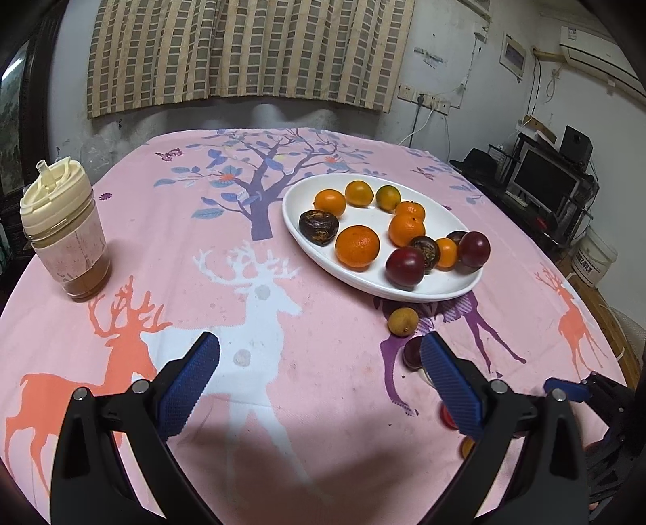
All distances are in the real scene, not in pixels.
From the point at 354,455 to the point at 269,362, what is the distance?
3.50 inches

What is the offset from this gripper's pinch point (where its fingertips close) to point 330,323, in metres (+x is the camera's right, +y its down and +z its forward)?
(0.009, 0.013, 0.073)

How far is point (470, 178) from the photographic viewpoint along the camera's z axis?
1.123 metres

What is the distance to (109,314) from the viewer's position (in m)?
0.159

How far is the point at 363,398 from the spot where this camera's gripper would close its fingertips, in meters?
0.072

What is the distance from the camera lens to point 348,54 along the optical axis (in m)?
0.722

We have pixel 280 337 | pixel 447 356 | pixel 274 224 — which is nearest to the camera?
pixel 447 356

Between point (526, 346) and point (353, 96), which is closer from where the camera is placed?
point (526, 346)

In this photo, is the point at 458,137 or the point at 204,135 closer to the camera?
the point at 204,135

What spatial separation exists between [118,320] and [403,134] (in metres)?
1.370

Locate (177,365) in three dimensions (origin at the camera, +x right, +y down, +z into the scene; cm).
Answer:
(-5.4, 3.8, 7.8)

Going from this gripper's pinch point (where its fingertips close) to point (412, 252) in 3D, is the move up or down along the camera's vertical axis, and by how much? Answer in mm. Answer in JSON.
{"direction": "up", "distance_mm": 47}

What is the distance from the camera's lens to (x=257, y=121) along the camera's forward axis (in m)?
0.960

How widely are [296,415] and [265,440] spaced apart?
27 mm

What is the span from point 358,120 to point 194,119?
2.546ft

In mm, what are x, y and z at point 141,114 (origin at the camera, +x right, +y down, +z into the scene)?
(-816, -693, 760)

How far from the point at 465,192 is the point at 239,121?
3.138 ft

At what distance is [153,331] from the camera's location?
0.529 feet

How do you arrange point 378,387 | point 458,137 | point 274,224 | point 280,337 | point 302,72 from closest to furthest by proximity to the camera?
1. point 378,387
2. point 280,337
3. point 274,224
4. point 302,72
5. point 458,137

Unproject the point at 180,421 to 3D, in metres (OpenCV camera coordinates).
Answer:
(-0.049, 0.055, 0.065)

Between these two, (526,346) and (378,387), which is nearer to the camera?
(378,387)

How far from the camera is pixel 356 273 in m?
0.245

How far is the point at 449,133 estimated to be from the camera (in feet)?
3.778

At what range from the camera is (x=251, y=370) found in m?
0.160

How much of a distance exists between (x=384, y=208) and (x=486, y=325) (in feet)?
0.711

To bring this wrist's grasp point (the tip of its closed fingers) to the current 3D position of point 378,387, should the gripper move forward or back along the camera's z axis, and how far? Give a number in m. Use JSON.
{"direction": "forward", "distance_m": 0.034}

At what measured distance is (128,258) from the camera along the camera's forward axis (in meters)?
0.210
